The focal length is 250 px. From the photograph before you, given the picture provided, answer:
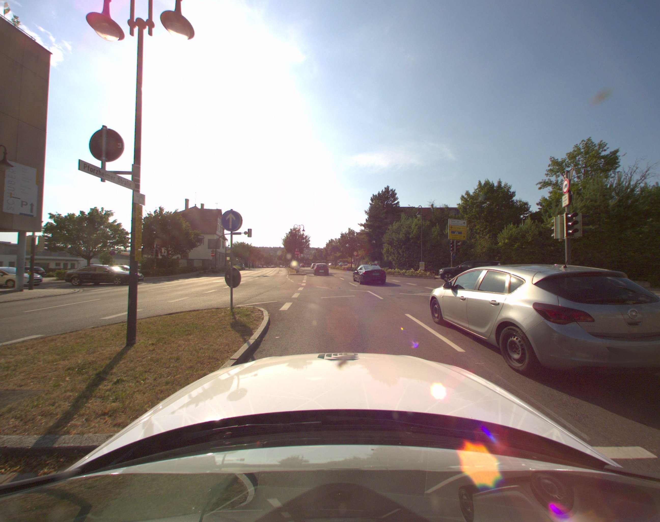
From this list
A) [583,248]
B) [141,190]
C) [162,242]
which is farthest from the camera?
[162,242]

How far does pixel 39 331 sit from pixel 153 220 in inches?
1258

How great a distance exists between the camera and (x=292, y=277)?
85.7 ft

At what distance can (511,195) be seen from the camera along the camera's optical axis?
34.9m

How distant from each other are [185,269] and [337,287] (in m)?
29.1

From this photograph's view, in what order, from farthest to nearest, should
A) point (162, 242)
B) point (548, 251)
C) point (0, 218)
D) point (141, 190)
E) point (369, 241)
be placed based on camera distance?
1. point (369, 241)
2. point (162, 242)
3. point (548, 251)
4. point (0, 218)
5. point (141, 190)

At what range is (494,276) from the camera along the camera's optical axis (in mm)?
4152

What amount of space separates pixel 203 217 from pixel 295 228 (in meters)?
17.6

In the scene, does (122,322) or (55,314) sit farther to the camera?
(55,314)

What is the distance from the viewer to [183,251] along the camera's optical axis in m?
37.2

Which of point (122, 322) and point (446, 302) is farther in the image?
point (122, 322)

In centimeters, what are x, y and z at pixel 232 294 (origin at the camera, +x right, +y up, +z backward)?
(-506, -169, -1219)

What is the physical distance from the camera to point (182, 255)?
4353 cm

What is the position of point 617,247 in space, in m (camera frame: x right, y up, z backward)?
(18.00, 0.77, -15.73)

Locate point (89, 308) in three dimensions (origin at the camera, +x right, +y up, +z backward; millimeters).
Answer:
(-8657, -1696, -8732)

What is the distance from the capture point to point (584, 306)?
2.66 m

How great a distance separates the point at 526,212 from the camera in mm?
36432

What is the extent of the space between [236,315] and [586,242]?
2222 cm

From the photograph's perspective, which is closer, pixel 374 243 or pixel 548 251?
pixel 548 251

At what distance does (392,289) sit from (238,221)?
353 inches

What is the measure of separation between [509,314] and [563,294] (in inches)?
26.9

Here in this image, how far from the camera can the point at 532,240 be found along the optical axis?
18.8 metres

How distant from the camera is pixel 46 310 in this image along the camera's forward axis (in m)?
8.36
